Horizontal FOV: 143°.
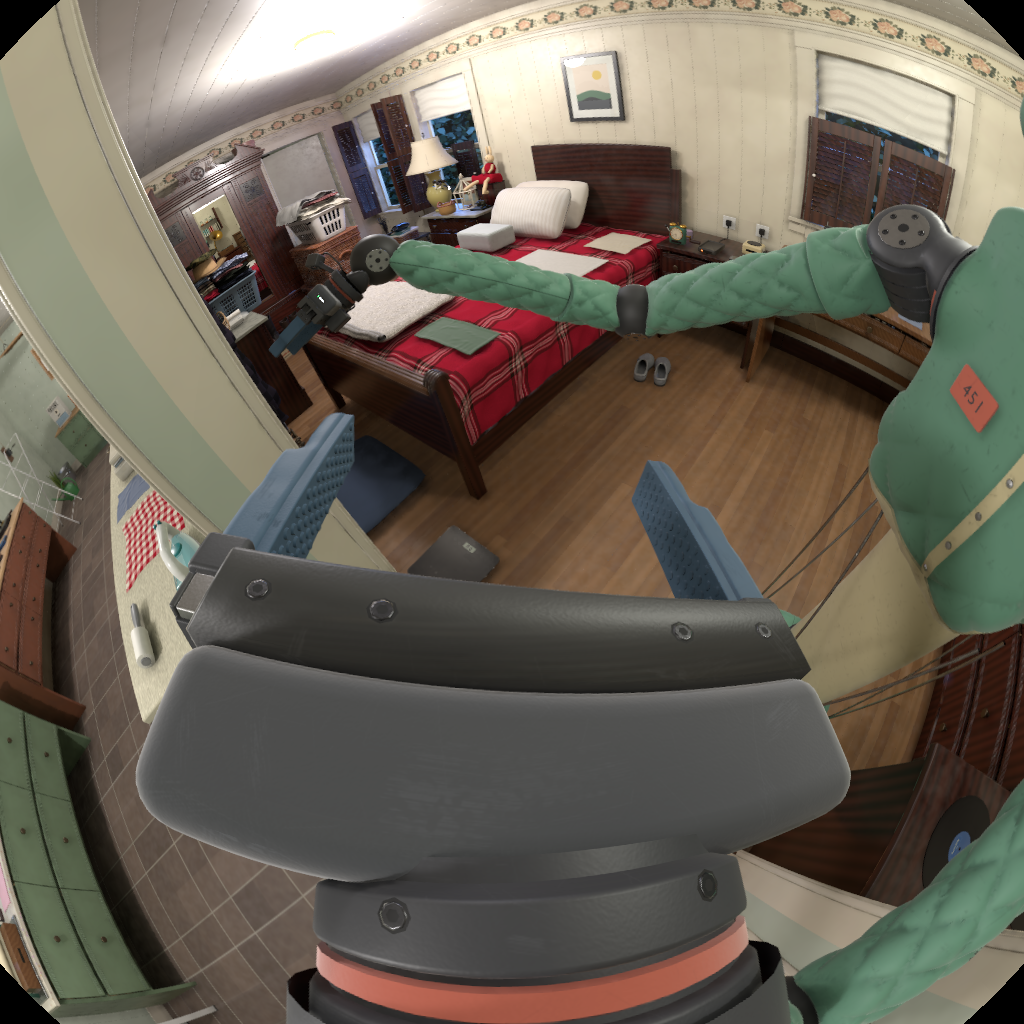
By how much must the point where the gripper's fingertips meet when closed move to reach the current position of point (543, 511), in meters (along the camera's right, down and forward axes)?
(0.143, 0.018, 1.663)

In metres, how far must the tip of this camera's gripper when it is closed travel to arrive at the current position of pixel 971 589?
0.517

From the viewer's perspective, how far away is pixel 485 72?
1822mm

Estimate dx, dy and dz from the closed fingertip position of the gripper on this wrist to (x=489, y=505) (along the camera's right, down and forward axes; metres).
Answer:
(-0.100, -0.010, 1.734)

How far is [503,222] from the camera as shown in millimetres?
2390

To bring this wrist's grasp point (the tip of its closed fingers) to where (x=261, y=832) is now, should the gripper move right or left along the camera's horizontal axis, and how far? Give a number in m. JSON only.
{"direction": "left", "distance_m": 0.023}

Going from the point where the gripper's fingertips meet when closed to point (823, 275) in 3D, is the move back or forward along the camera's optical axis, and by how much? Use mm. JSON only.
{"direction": "forward", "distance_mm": 216}

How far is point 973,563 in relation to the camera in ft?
0.763

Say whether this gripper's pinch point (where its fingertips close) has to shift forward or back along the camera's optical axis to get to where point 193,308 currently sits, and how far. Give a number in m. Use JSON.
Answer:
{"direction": "forward", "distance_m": 0.165}

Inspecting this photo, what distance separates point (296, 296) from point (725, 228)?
389.1 cm

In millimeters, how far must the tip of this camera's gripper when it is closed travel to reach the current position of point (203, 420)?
448

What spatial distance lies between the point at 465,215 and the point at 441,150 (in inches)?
28.47

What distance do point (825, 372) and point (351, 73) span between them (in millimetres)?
4771

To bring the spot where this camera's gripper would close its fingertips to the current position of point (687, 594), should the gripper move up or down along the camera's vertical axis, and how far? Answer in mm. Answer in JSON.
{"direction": "down", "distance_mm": 45}

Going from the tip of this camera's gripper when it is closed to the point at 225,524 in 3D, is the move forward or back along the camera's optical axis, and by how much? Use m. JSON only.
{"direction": "forward", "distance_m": 0.323}

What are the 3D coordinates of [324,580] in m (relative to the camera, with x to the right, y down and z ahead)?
(-0.030, 0.011, 0.060)

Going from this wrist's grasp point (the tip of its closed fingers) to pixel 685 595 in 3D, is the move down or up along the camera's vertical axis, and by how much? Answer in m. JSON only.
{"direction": "down", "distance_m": 0.045}

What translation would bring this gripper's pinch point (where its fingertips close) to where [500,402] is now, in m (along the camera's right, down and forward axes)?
(-0.045, -0.447, 1.562)

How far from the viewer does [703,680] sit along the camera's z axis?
5.8cm

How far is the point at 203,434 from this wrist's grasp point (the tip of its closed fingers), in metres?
0.453
